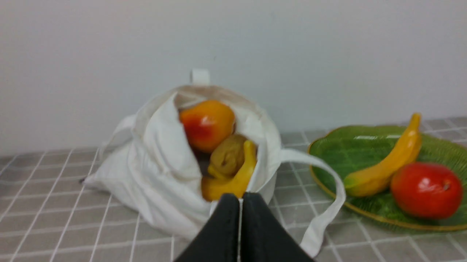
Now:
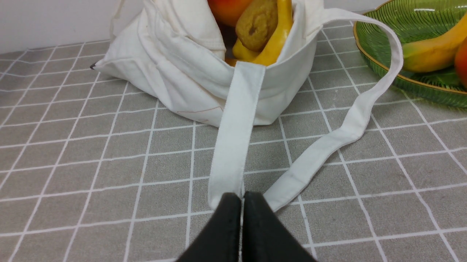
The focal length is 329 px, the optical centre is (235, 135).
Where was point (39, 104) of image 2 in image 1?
[27, 214]
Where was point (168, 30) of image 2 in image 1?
[155, 166]
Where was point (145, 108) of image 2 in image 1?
[128, 221]
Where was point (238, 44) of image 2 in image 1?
[212, 166]
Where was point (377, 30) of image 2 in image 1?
[328, 151]
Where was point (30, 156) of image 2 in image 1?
out of view
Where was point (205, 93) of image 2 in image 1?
[184, 216]
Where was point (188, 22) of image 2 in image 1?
[172, 157]
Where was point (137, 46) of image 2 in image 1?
[126, 169]
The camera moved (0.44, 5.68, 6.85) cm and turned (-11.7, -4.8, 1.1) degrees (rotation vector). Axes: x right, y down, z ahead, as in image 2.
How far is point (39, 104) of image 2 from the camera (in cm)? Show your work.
In image 1: (27, 214)
Lens distortion: small
Without the rotation = (27, 214) rotated by (11.7, 4.8, -1.1) degrees = (70, 147)
Parallax in y = 147 - 104 = 43 px
Pixels from centre = 147 - 135 = 12 px
Depth = (focal length · move down - pixels from centre · move ahead) / parallax = (329 · 5.68 - 12 · 6.85) / 43 = (1868.72 - 82.2) / 43 = 1786.52 / 43 = 41.5 cm
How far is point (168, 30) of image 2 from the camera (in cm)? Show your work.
In image 1: (155, 166)
Lens distortion: small
Without the rotation = (155, 166) rotated by (11.7, 4.8, -1.1) degrees = (184, 100)
Parallax in y = 100 - 30 = 70 px
Pixels from centre = 100 - 135 = -35 px
Depth = (focal length · move down - pixels from centre · move ahead) / parallax = (329 · 5.68 - (-35) · 6.85) / 70 = (1868.72 - (-239.75)) / 70 = 2108.47 / 70 = 30.1 cm
